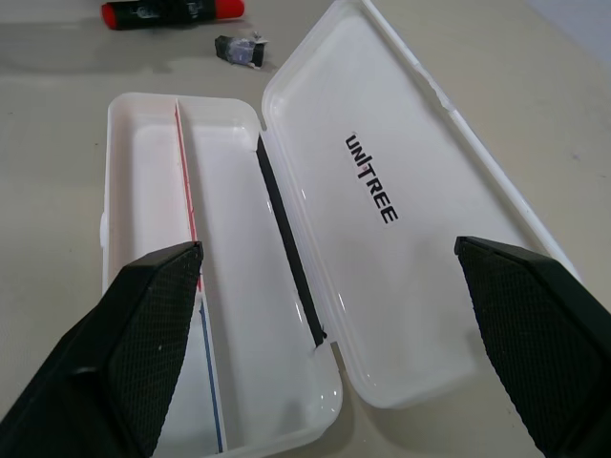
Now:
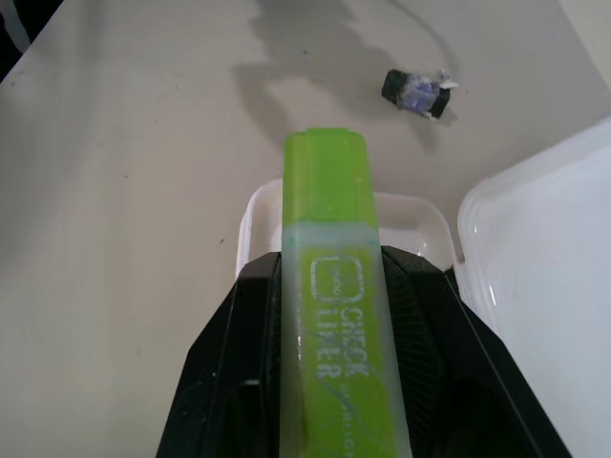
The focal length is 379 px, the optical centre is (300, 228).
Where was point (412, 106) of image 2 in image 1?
[239, 60]
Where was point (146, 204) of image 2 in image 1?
[30, 135]
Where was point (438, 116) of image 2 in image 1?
[260, 65]
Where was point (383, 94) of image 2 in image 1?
[217, 55]
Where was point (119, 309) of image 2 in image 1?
[16, 199]
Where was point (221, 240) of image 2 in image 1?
[98, 153]
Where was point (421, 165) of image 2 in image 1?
[255, 100]
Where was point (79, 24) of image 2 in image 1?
out of view
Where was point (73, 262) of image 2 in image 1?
out of view
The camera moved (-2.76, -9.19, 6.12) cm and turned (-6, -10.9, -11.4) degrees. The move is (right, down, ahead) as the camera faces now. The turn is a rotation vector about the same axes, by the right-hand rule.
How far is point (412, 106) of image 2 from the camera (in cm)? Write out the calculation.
Same point in image 1: (239, 60)
Lens distortion: small
With the camera's turn undone = (239, 60) rotated by (6, 10.9, 11.4) degrees = (350, 9)
Shift in y = 9 - 106 = -97 px
Pixels from centre = 9 - 228 = -219 px
Depth = (focal length * move down - pixels from centre * move ahead) / shift = (379 * (-9.19) - (-219) * 6.12) / (-97) = (-3483.01 - (-1340.28)) / (-97) = -2142.73 / (-97) = 22.1 cm
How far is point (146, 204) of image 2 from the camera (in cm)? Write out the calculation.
Same point in image 1: (30, 135)
Lens distortion: small
With the camera's turn undone = (30, 135) rotated by (6, 10.9, 11.4) degrees = (144, 62)
Shift in y = 62 - 204 = -142 px
Pixels from centre = 62 - 228 = -166 px
Depth = (focal length * move down - pixels from centre * move ahead) / shift = (379 * (-9.19) - (-166) * 6.12) / (-142) = (-3483.01 - (-1015.92)) / (-142) = -2467.09 / (-142) = 17.4 cm
